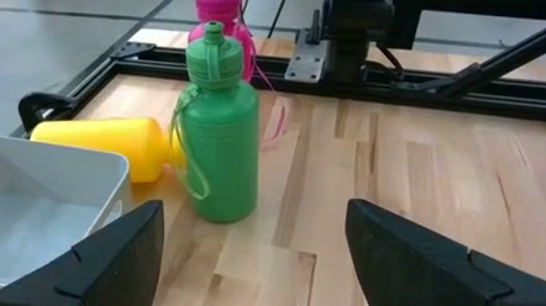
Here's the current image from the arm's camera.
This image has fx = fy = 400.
Determine the left-right offset of the white rectangular plastic bin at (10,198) from the fingertips.
A) left by 24.4cm
B) right by 24.4cm
Answer:
A
Determine the left-right offset of the yellow bottle at (134,138) from the fingertips.
A) left by 10.3cm
B) right by 10.3cm
Answer:
A
From the fingertips, how far forward (along the gripper axis) is the yellow bottle at (134,138)?
A) 60.7cm
B) 30.4cm
Answer:
B
